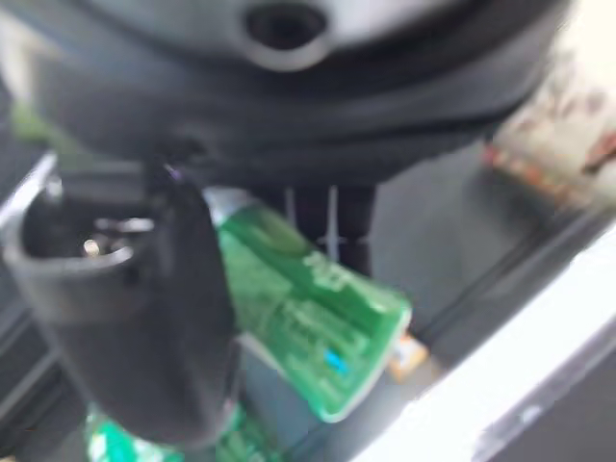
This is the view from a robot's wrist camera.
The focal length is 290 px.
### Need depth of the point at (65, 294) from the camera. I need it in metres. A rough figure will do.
0.04 m.

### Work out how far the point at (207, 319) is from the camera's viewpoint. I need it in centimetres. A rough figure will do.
6 cm.

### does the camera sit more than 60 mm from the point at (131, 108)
No.

